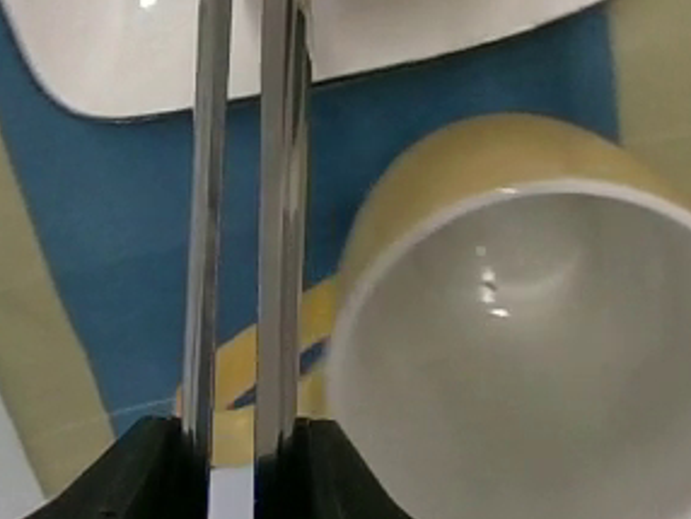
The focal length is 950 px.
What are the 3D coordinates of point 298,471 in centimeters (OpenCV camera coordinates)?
(-0.7, 2.9, 12.8)

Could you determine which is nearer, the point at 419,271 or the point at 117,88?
the point at 117,88

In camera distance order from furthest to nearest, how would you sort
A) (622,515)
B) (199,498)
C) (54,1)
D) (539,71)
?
(539,71)
(54,1)
(622,515)
(199,498)

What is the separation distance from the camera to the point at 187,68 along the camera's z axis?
0.753ft

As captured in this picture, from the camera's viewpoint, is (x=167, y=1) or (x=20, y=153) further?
(x=20, y=153)

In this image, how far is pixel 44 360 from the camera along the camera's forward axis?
279 millimetres

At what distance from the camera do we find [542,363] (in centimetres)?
24.3

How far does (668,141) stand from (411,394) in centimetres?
9.8

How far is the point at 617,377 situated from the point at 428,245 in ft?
0.218

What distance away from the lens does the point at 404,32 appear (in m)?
0.223

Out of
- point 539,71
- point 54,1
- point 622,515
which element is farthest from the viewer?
point 539,71

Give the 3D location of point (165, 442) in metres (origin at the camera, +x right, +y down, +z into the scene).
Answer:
(-0.026, 0.026, 0.133)

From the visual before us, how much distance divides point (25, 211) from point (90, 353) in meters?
0.047

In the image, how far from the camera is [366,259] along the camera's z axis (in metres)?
0.175

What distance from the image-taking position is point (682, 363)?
0.637 ft

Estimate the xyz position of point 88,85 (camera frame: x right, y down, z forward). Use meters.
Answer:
(-0.063, -0.042, 0.229)

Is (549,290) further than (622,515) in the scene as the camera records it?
Yes

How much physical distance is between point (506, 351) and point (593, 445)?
0.054 meters

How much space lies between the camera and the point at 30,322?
10.81 inches

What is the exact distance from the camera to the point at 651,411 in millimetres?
199

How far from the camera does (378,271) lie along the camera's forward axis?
0.547ft

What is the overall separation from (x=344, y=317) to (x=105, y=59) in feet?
0.334
